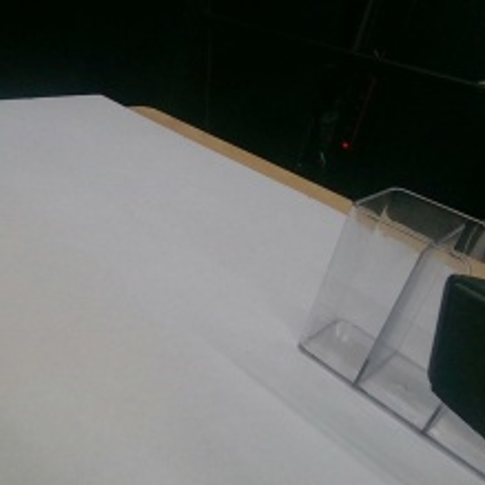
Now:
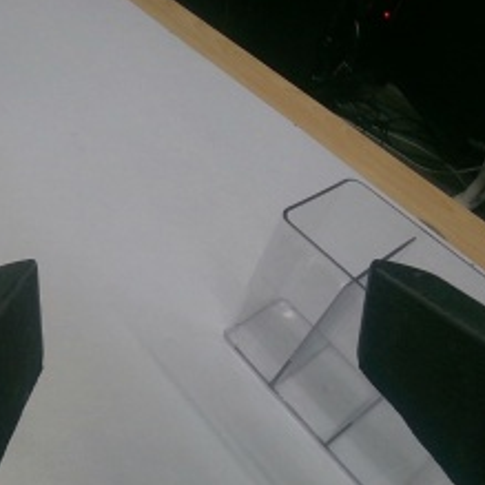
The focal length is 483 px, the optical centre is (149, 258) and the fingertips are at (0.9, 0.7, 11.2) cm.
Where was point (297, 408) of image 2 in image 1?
[385, 402]
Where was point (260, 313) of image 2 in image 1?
[327, 329]
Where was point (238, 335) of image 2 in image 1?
[311, 346]
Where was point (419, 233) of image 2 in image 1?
[468, 222]
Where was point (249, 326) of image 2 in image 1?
[319, 340]
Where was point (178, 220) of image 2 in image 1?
[230, 264]
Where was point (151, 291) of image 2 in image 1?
[221, 315]
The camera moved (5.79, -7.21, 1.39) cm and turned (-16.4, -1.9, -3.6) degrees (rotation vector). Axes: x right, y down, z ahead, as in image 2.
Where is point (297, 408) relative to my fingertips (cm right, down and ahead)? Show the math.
In image 1: (385, 402)
Lens distortion: small
With the camera's turn undone = (385, 402) rotated by (16.4, 1.9, 3.6) degrees = (389, 275)
Parallax in y = 275 − 408 = -133 px
Pixels from centre = 275 − 258 = 17 px
Depth = (focal length × move down − pixels from centre × move ahead) ÷ parallax = (483 × (-7.21) − 17 × 1.39) ÷ (-133) = (-3482.43 − 23.63) ÷ (-133) = -3506.06 ÷ (-133) = 26.4 cm
Right of the camera = (x − centre x) × depth ÷ focal length = (297 − 149) × 26.4 ÷ 483 = 8.1 cm
Down from the camera = (y − centre y) × depth ÷ focal length = (408 − 258) × 26.4 ÷ 483 = 8.2 cm
From the fingertips = (right, down, depth) − fingertips = (8.1, 8.2, 26.4) − (0.9, 0.7, 11.2) = (7.2, 7.5, 15.2) cm
Would closing now pinch that exact spot? no
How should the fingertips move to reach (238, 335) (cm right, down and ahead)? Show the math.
In image 1: (311, 346)
Lens distortion: small
With the camera's turn undone = (311, 346) rotated by (16.4, 1.9, 3.6) degrees = (325, 217)
Parallax in y = 217 − 335 = -118 px
Pixels from centre = 217 − 258 = -41 px
Depth = (focal length × move down − pixels from centre × move ahead) ÷ parallax = (483 × (-7.21) − (-41) × 1.39) ÷ (-118) = (-3482.43 − (-56.99)) ÷ (-118) = -3425.44 ÷ (-118) = 29.0 cm
Right of the camera = (x − centre x) × depth ÷ focal length = (238 − 149) × 29.0 ÷ 483 = 5.3 cm
Down from the camera = (y − centre y) × depth ÷ focal length = (335 − 258) × 29.0 ÷ 483 = 4.6 cm
From the fingertips = (right, down, depth) − fingertips = (5.3, 4.6, 29.0) − (0.9, 0.7, 11.2) = (4.4, 3.9, 17.8) cm
Would closing now pinch that exact spot? no
